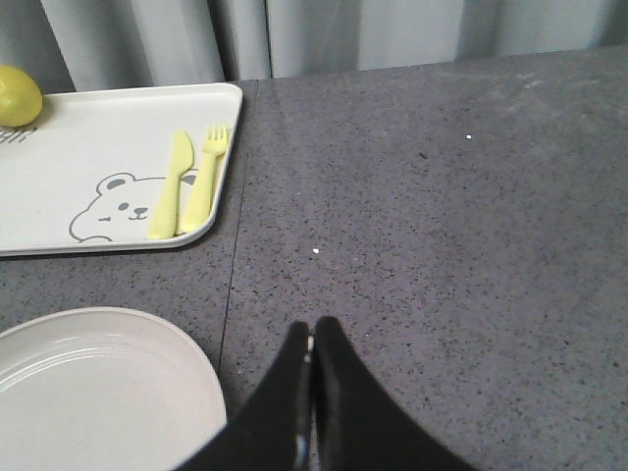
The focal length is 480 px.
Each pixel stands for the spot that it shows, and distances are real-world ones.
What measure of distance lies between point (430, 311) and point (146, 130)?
366 mm

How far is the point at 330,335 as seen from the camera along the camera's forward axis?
4.06 inches

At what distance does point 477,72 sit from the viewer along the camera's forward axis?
1.900 ft

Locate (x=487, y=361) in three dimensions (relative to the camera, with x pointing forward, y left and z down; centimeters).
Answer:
(29.7, -10.8, 8.4)

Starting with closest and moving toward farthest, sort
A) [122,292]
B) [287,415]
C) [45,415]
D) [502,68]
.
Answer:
[287,415]
[45,415]
[122,292]
[502,68]

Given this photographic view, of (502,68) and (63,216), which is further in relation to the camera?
(502,68)

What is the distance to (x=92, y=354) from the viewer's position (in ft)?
1.043

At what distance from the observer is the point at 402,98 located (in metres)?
0.547

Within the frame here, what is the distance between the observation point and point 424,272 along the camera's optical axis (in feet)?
1.162

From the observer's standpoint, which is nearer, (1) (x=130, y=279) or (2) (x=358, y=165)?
(1) (x=130, y=279)

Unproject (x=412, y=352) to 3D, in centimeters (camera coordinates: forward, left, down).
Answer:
(30.5, -6.4, 8.1)

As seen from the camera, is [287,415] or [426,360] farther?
[426,360]

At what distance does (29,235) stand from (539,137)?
18.55 inches

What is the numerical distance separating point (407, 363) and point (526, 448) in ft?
0.250

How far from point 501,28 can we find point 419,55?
10.6cm

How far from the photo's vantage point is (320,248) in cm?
38.0

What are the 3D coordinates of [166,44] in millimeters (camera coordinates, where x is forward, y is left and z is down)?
(593, 176, -218)

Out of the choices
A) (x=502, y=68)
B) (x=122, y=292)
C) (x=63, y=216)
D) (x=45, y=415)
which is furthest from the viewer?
(x=502, y=68)

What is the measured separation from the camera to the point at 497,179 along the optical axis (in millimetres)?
427

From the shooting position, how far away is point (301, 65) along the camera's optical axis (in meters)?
0.615

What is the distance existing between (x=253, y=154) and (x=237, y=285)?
172 mm

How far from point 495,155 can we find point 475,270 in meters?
0.150

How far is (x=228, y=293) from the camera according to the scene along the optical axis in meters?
0.354
